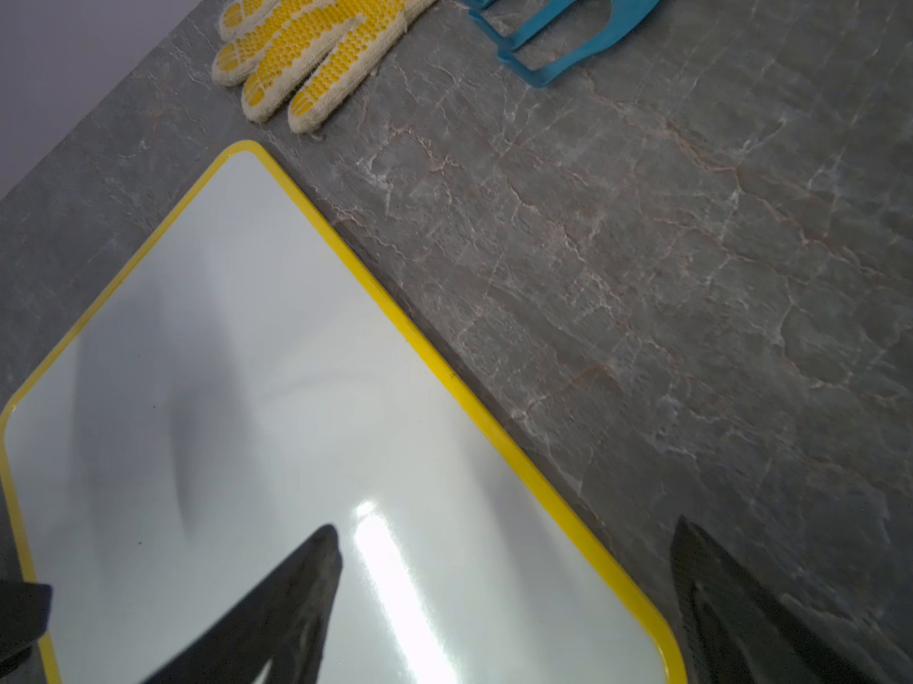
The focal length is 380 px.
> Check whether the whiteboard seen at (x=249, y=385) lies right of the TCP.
no
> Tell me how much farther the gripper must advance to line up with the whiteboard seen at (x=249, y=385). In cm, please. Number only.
7.9
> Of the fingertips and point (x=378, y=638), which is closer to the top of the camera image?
the fingertips
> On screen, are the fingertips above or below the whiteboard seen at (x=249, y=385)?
below
